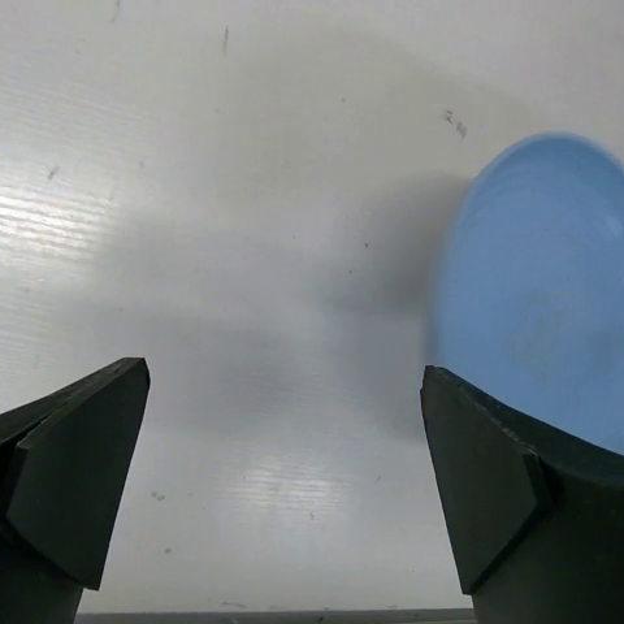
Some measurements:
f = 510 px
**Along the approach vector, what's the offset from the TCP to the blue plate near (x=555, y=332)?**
~89 mm

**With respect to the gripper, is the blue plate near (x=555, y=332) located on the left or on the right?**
Right

